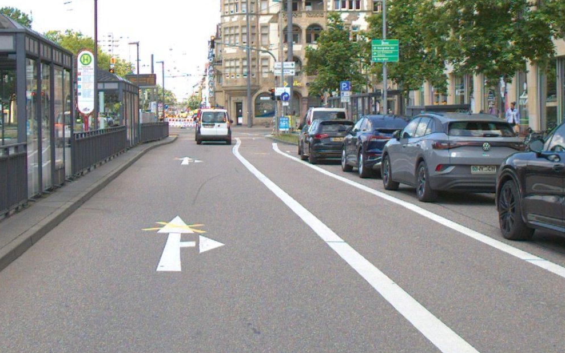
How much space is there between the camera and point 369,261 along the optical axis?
32.6 feet

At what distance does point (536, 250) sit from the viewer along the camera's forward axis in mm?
11078

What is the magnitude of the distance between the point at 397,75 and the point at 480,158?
2438 centimetres

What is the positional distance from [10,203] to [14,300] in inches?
198

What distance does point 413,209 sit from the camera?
15.4 metres

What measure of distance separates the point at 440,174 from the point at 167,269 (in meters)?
8.49

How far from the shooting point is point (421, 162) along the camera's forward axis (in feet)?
57.3

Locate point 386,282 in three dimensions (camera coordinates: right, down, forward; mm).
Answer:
(958, 933, 8716)

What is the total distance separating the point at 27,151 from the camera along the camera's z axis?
13671 millimetres

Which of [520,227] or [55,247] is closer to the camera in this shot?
[55,247]

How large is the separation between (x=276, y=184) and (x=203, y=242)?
9405mm

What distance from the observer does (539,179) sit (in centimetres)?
1135

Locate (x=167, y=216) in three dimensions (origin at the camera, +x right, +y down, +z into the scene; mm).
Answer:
(-1740, 581, 13966)

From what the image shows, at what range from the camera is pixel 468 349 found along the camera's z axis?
626cm

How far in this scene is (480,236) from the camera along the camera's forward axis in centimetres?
1219

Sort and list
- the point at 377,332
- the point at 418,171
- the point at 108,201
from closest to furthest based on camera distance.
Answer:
the point at 377,332 < the point at 108,201 < the point at 418,171

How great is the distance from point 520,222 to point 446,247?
1.37 meters

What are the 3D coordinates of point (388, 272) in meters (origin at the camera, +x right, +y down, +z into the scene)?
(1.04, 0.89, 9.27)

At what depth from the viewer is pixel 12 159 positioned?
41.1 ft

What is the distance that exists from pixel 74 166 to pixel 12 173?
6.80m

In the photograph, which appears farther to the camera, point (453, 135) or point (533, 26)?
point (533, 26)

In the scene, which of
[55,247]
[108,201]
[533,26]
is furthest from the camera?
[533,26]

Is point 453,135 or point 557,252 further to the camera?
point 453,135
